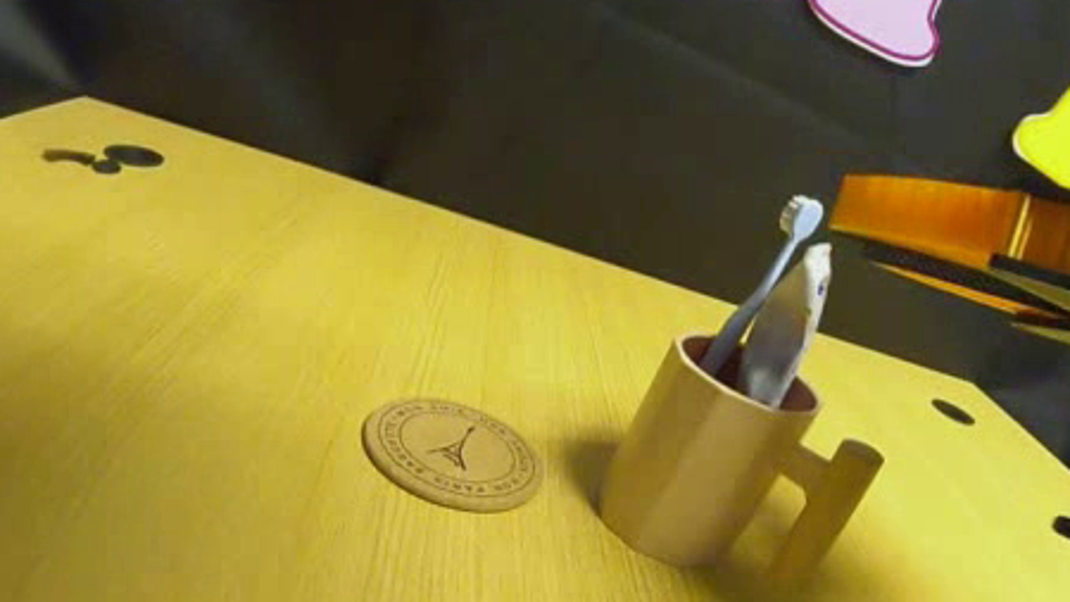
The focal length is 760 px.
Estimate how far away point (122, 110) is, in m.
0.627
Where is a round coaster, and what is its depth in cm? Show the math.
Position in the image: (452, 455)
Edge pixels: (360, 433), (540, 478)
Span in the image = sqrt((540 - 360)^2 + (478 - 433)^2) = 186 px
Real span ≈ 9.1 cm
Depth = focal length * real span / span in the image = 760 * 9.1 / 186 = 37.2 cm
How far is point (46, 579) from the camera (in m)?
0.184
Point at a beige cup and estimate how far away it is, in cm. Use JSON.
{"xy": [697, 472], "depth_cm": 33.2}
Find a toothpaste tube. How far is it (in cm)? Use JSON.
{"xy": [788, 331], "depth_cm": 32.8}
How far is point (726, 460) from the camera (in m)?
0.329
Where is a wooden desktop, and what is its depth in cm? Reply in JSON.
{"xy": [32, 431], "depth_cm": 24.0}
